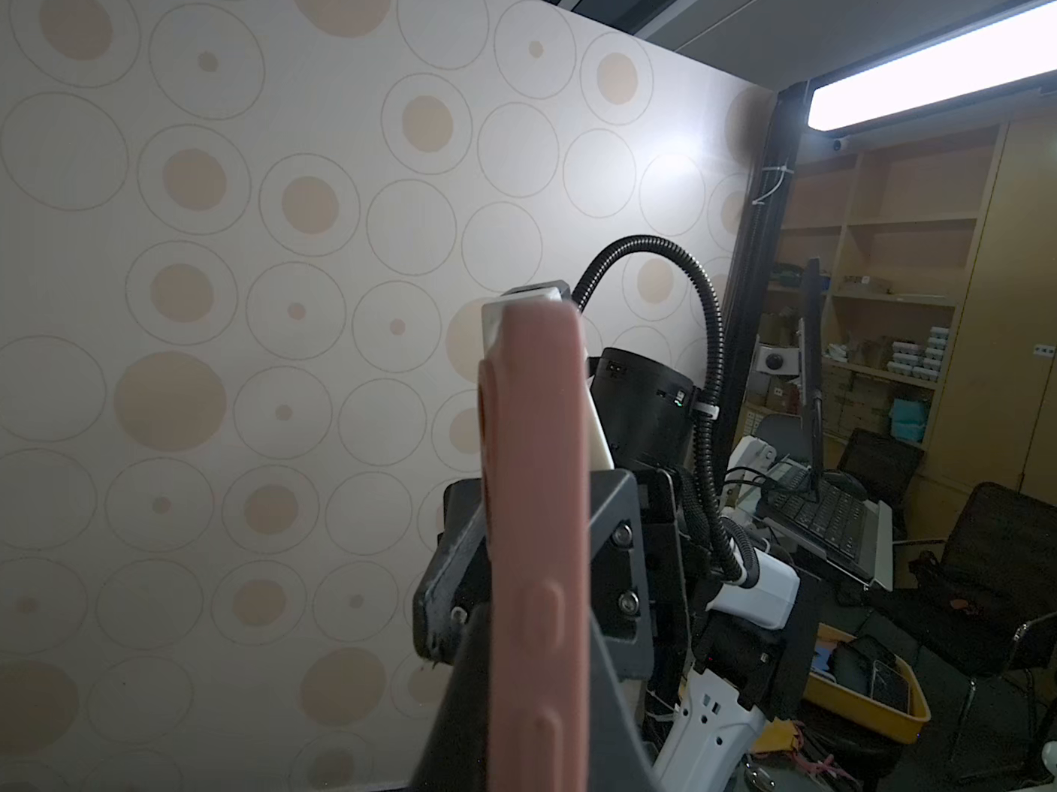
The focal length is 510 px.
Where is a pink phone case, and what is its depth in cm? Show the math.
Position in the image: (530, 371)
Edge pixels: (488, 547), (588, 545)
Size in pixels = sqrt((588 - 488)**2 + (547 - 545)**2) = 100 px
Physical size ~ 1.2 cm
Depth = focal length * physical size / size in pixels = 510 * 1.2 / 100 = 6.1 cm
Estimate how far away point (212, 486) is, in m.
0.574
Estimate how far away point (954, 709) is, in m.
2.057
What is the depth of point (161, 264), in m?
0.529
